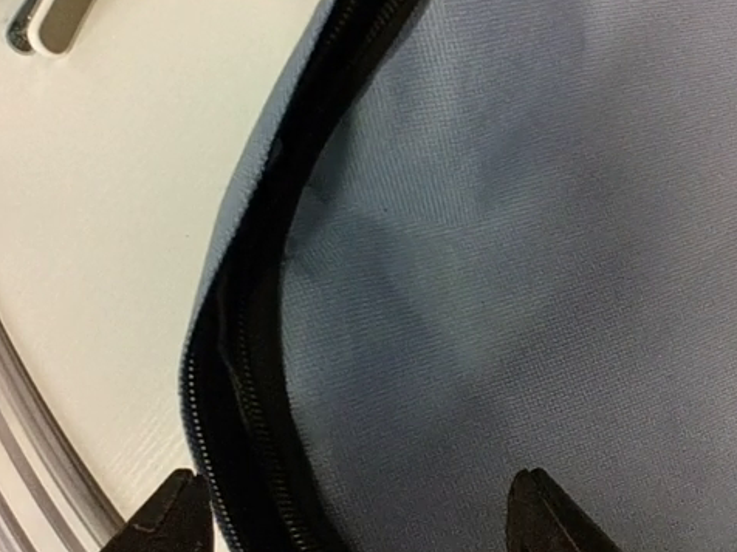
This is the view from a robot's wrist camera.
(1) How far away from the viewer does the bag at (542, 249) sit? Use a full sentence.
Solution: In camera coordinates, the bag has a depth of 0.160m.
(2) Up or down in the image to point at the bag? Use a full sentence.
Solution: From the wrist cam's viewpoint, getting the tool on the bag means going up.
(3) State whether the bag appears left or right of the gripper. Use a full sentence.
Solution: Relative to the end effector, the bag falls on the right.
